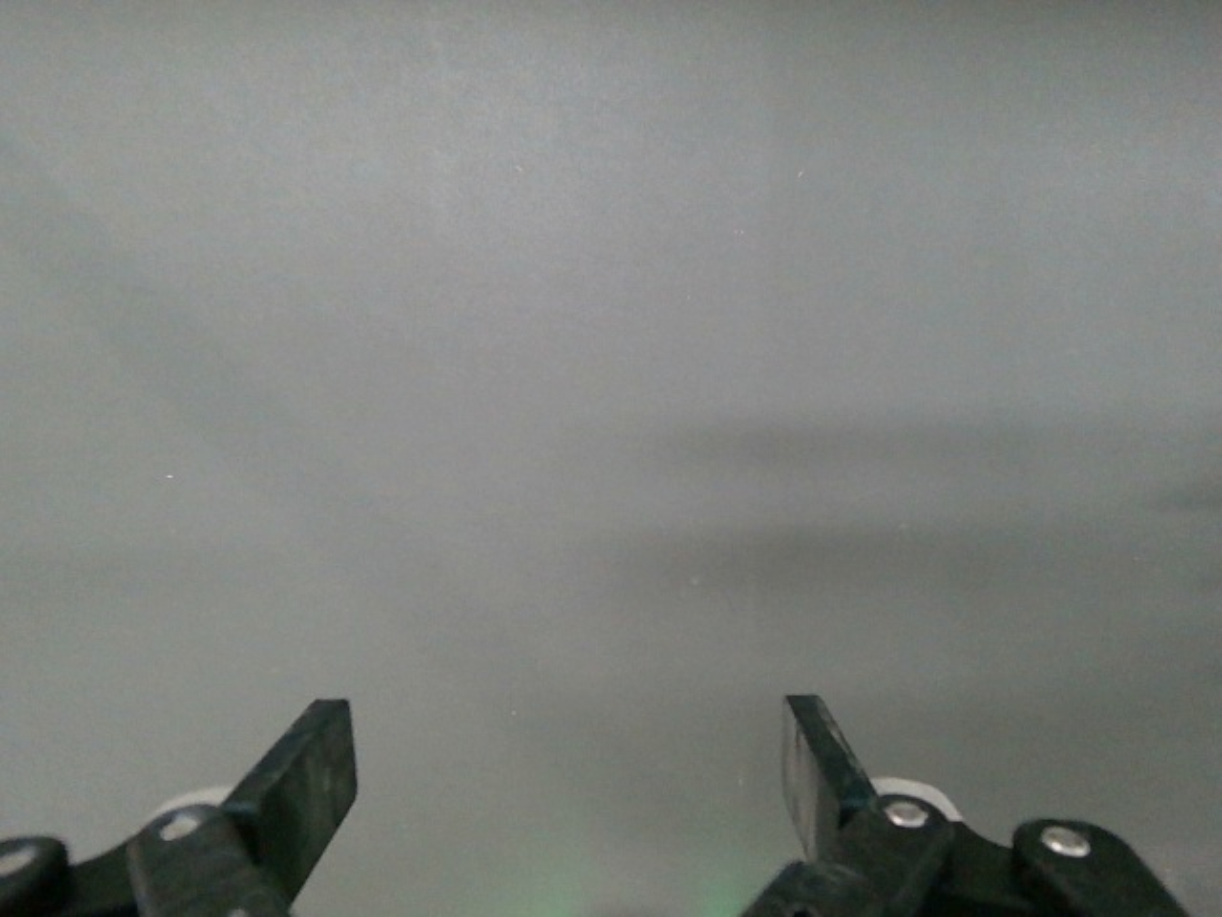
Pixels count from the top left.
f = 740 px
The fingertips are three hundred sixty-seven millimetres off the work surface.
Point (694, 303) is zero millimetres above the work surface.
